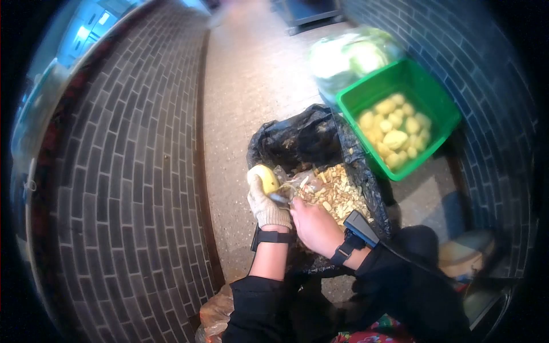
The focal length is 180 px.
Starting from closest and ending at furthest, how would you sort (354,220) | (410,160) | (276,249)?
(354,220)
(276,249)
(410,160)

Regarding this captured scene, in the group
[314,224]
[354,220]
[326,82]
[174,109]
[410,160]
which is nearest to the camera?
[354,220]

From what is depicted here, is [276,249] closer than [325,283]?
Yes

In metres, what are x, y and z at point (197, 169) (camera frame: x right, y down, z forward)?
(-0.479, -0.026, 0.985)

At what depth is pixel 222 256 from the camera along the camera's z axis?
910mm

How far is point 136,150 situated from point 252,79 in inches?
36.29

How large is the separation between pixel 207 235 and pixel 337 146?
2.685ft

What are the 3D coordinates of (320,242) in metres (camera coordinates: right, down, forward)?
(0.074, 0.117, 0.278)

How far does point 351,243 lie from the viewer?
0.25 meters

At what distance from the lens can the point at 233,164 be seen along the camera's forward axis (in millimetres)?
1027

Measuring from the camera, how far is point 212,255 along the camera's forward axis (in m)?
0.88

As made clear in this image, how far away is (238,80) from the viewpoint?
1.21 metres

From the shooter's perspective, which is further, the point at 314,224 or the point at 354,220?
the point at 314,224

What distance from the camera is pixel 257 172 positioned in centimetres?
38.1

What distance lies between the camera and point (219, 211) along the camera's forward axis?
3.175ft

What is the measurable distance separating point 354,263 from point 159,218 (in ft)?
2.50

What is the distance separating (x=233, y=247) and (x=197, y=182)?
1.402 feet

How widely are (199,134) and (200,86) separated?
554mm

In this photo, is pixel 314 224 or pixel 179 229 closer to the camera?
pixel 314 224

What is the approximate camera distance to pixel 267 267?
31.0 centimetres

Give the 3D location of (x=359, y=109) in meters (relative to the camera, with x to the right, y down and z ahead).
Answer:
(0.389, -0.305, 0.722)

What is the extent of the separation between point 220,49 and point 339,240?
2010mm

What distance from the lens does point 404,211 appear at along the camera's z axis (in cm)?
67.6
